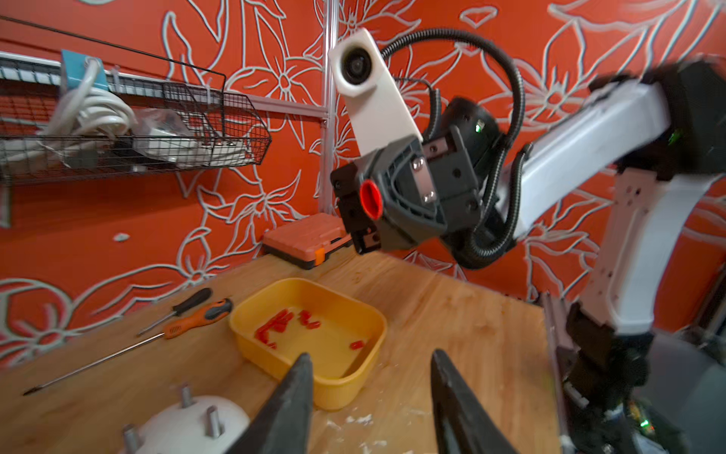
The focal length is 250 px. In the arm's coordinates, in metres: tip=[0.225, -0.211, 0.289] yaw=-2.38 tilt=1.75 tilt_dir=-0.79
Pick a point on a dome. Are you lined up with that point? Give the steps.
Dome: pixel (188, 426)
Spot straight below the gripper: below the image
Gap right in the image ~ -0.137 m
Gap up in the image ~ 0.082 m
Image right, in the arm's axes = (cos(yaw), sin(yaw)) = (cos(-2.38), sin(-2.38)) = (-0.724, -0.690)
Image up, in the arm's axes = (-sin(yaw), cos(yaw)) = (0.690, -0.724)
Move = gap right * image right + gap up * image up = -0.137 * (-0.724, -0.690) + 0.082 * (0.690, -0.724) = (0.156, 0.035) m
New position = tip + move = (0.225, -0.211) + (0.156, 0.035) = (0.381, -0.176) m
Distance to move = sqrt(0.156**2 + 0.035**2) = 0.160 m
Lined up (within 0.02 m)? 0.160 >= 0.02, so no
